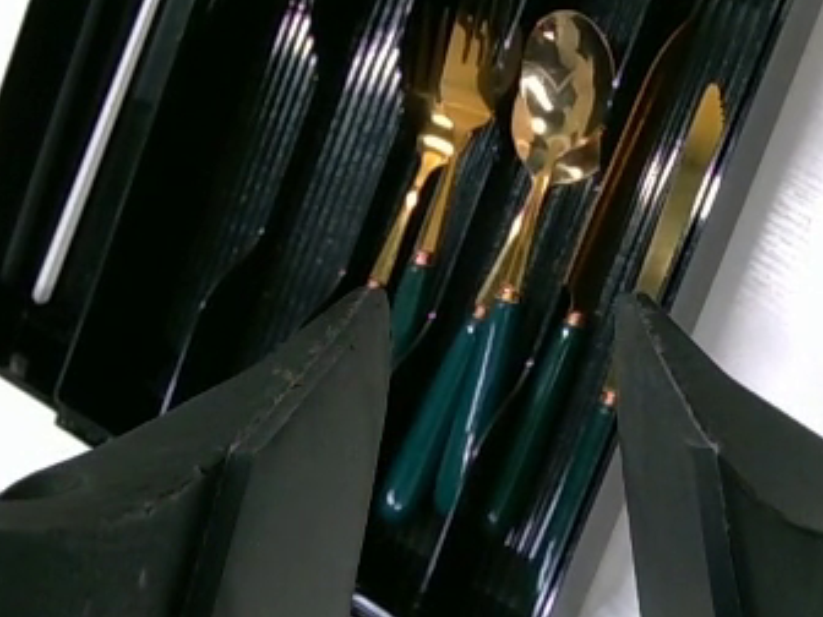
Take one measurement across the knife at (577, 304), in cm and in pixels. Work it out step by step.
Physical size ≈ 18.8 cm
Edges: (495, 529), (679, 28)
Size in the image = √((679 - 495)² + (529 - 28)²) = 534 px
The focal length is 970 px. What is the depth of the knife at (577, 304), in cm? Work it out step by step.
Depth = focal length × physical size / size in the image = 970 × 18.8 / 534 = 34.1 cm
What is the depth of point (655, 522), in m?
0.097
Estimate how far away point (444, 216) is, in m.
0.360
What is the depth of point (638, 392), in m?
0.115
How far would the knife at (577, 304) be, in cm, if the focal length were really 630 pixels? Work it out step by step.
Depth = focal length × physical size / size in the image = 630 × 18.8 / 534 = 22.2 cm
